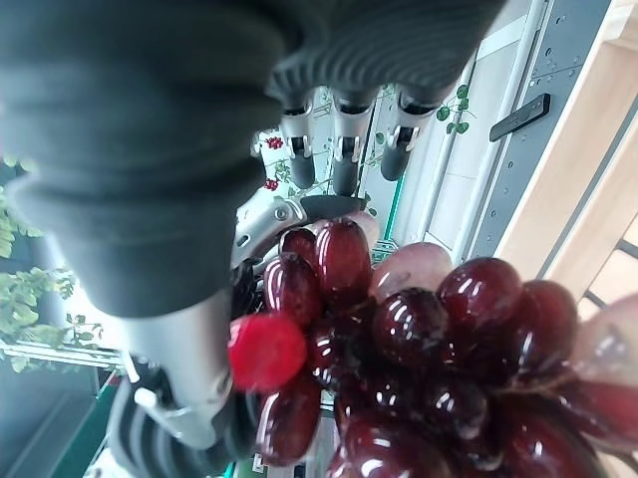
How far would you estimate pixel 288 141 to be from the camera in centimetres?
16.8

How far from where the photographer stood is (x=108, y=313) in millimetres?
65

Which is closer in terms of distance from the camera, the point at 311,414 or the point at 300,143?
the point at 311,414

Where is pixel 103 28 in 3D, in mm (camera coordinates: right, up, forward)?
(-24, 27, 38)

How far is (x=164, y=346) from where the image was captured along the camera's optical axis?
7.0cm

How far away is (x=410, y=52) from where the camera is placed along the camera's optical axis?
0.237ft

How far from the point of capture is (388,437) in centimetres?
9.2

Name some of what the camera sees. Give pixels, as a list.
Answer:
- grapes (419,350)

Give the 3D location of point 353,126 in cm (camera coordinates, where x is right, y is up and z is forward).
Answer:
(2.4, 6.3, 15.7)

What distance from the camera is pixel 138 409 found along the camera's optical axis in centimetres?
13.2

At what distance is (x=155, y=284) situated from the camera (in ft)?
0.200

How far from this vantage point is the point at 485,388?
10.0 cm

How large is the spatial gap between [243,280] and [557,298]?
13.0cm

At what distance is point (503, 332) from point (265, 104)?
0.097m

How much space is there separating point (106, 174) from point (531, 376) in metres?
0.121

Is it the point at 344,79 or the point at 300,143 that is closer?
the point at 344,79

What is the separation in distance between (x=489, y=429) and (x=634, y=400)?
0.041m

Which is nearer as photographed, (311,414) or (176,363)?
(176,363)
